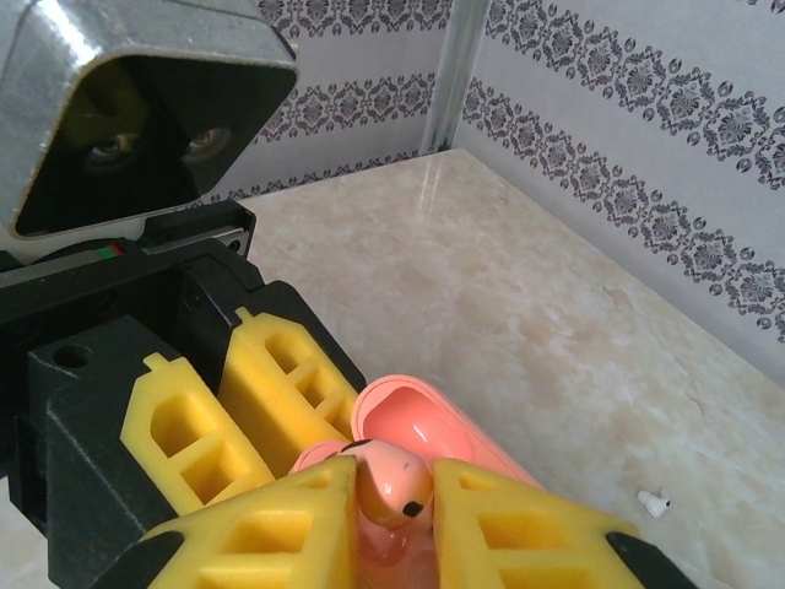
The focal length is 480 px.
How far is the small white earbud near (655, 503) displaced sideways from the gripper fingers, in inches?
8.7 inches to the right

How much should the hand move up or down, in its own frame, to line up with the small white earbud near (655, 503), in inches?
10.0 inches down

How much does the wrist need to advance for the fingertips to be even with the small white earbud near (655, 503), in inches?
8.5 inches

